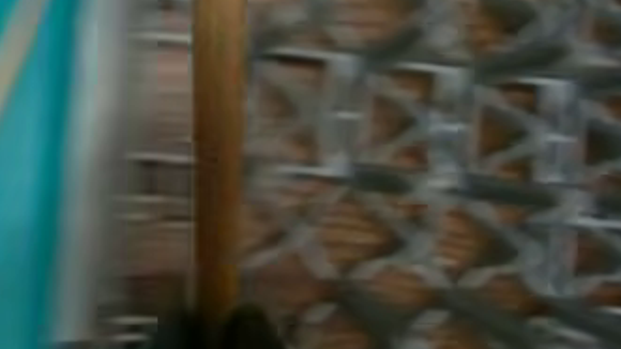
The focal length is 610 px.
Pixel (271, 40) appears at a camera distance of 27.2 cm.
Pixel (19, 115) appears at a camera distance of 25.4 cm.
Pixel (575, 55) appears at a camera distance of 30.4 cm.
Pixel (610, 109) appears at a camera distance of 31.1 cm.
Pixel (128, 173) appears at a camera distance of 26.2 cm.
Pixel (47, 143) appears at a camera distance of 25.8 cm.
